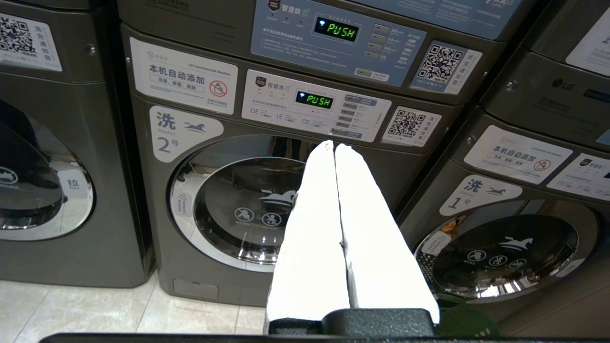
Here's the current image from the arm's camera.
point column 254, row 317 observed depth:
1.195 m.
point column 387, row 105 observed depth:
0.612 m.
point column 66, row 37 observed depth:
0.533 m.
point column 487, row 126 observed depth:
0.651 m.
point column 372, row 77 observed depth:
0.567 m.
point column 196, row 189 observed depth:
0.772 m.
